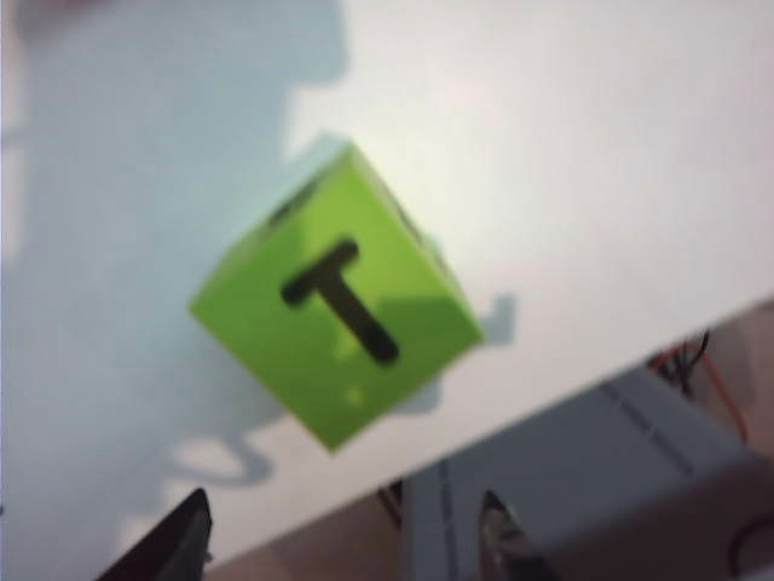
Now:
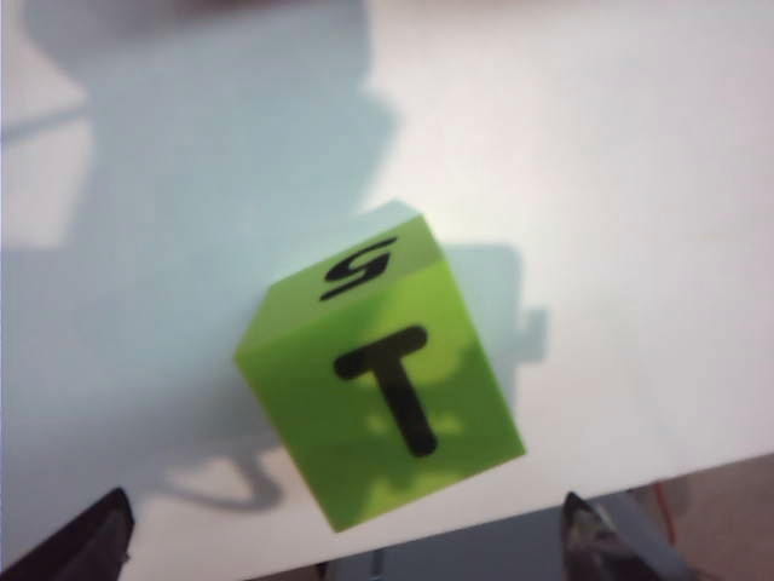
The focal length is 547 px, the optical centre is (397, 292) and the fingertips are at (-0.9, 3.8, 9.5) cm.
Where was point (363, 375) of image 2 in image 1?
[310, 298]
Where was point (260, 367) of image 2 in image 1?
[215, 313]
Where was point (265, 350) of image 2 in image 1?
[214, 296]
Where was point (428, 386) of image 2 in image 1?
[374, 294]
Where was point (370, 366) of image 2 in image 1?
[314, 286]
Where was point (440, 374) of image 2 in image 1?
[382, 280]
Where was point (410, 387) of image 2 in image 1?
[358, 300]
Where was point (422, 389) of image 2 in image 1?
[370, 299]
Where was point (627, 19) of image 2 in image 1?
out of view
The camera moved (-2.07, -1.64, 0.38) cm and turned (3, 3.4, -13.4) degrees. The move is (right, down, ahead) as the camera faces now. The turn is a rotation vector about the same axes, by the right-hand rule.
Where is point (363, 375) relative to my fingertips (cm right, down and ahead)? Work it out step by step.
Same point in image 1: (310, 298)
Lens distortion: small
Without the rotation = (310, 298) rotated by (-3, -3.4, 13.4) degrees = (274, 302)
Disparity in x = 274 - 363 = -89 px
Pixels from centre = 274 - 397 = -123 px
Depth = (focal length * move right - pixels from centre * move ahead) / disparity = (547 * (-2.07) - (-123) * 0.38) / (-89) = (-1132.29 - (-46.74)) / (-89) = -1085.55 / (-89) = 12.2 cm
Right of the camera = (x - centre x) * depth / focal length = (363 - 397) * 12.2 / 547 = -0.8 cm
Down from the camera = (y - centre y) * depth / focal length = (375 - 292) * 12.2 / 547 = 1.9 cm
From the fingertips = (right, down, depth) - fingertips = (-0.8, 1.9, 12.2) - (-0.9, 3.8, 9.5) = (0.1, -1.9, 2.7) cm
Between the fingers? no
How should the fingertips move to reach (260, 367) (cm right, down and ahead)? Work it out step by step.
Same point in image 1: (215, 313)
Lens distortion: small
Without the rotation = (215, 313) rotated by (-3, -3.4, 13.4) degrees = (175, 295)
Disparity in x = 175 - 260 = -85 px
Pixels from centre = 175 - 397 = -222 px
Depth = (focal length * move right - pixels from centre * move ahead) / disparity = (547 * (-2.07) - (-222) * 0.38) / (-85) = (-1132.29 - (-84.36)) / (-85) = -1047.93 / (-85) = 12.3 cm
Right of the camera = (x - centre x) * depth / focal length = (260 - 397) * 12.3 / 547 = -3.1 cm
Down from the camera = (y - centre y) * depth / focal length = (367 - 292) * 12.3 / 547 = 1.7 cm
From the fingertips = (right, down, depth) - fingertips = (-3.1, 1.7, 12.3) - (-0.9, 3.8, 9.5) = (-2.2, -2.1, 2.8) cm
Between the fingers? no
